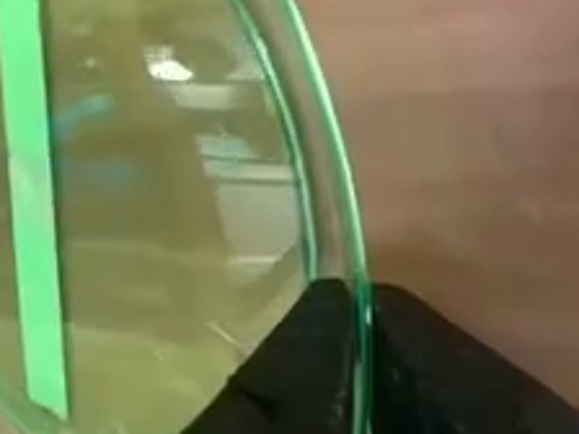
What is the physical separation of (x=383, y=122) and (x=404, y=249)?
0.016m

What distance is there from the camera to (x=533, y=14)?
0.085m

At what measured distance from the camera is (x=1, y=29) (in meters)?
0.144

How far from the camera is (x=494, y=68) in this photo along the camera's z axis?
89 mm

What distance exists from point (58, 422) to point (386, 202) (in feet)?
0.318

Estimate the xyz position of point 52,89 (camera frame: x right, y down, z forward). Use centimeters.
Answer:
(-3.9, -2.2, 14.0)

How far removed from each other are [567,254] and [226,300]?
5.6 cm

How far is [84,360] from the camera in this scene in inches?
6.21

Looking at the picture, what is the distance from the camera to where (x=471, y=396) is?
73 mm

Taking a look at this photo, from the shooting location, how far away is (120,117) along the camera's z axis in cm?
13.3

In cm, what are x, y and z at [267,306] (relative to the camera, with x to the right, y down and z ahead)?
(-0.3, 1.3, 12.5)

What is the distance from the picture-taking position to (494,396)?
73 millimetres

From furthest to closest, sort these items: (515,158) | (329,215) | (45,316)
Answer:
(45,316) > (329,215) > (515,158)

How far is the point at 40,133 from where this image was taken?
146 mm

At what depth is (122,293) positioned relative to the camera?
5.70 inches

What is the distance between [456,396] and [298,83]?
0.166 feet

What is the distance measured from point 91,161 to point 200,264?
26 millimetres

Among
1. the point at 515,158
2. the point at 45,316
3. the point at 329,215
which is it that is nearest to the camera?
the point at 515,158

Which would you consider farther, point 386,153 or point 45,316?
point 45,316

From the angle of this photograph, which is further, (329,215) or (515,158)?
(329,215)

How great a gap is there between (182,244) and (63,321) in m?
0.039

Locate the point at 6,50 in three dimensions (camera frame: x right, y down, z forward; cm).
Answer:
(-4.9, -2.9, 14.5)
